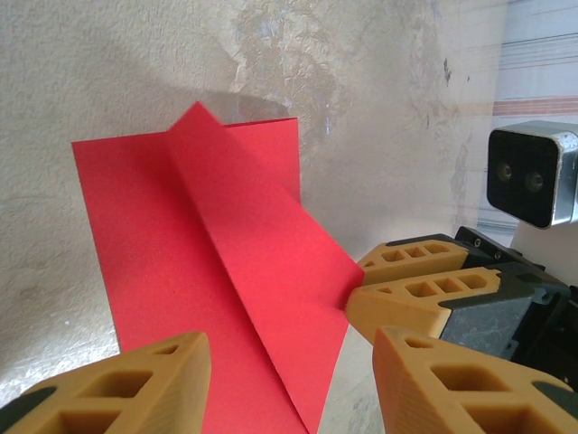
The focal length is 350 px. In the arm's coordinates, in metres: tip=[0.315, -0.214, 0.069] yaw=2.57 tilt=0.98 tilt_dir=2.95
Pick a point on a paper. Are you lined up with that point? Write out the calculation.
Paper: pixel (177, 261)
Going straight down, the gripper lands at: (170, 298)
Offset right in the picture ≈ 0.003 m
Offset up in the picture ≈ 0.012 m
Picture right, in the arm's axes = (cos(yaw), sin(yaw)) = (cos(2.57), sin(2.57)) = (-0.841, 0.541)
Picture up, in the arm's axes = (-sin(yaw), cos(yaw)) = (-0.541, -0.841)
Move = offset right × picture right + offset up × picture up = 0.003 × (-0.841, 0.541) + 0.012 × (-0.541, -0.841) = (-0.009, -0.008) m
Target = tip + move = (0.315, -0.214) + (-0.009, -0.008) = (0.306, -0.222) m
Distance to move = √((-0.009)² + (-0.008)²) = 0.012 m
Lined up (within 0.02 m)? 0.012 < 0.02, so yes
